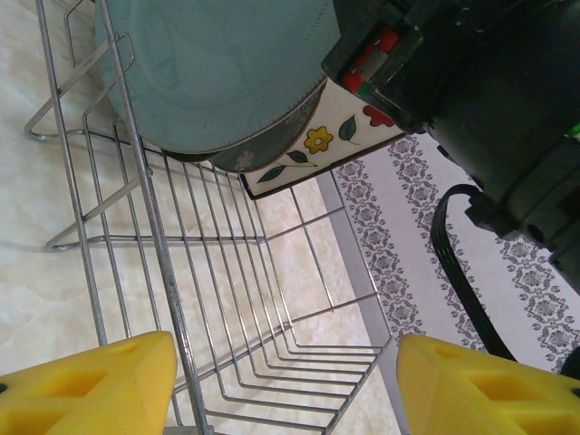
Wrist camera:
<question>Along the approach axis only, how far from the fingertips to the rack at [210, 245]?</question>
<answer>10 inches.</answer>
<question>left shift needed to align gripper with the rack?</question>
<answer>Yes.</answer>
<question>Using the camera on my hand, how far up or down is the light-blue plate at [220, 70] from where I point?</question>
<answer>2 inches up.</answer>
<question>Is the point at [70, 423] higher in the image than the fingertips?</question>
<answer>No.</answer>
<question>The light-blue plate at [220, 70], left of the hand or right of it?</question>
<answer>Left.</answer>
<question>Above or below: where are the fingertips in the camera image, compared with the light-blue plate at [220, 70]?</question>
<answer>Below.</answer>
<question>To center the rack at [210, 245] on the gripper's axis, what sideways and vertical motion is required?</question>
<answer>3 inches left; 5 inches down.</answer>
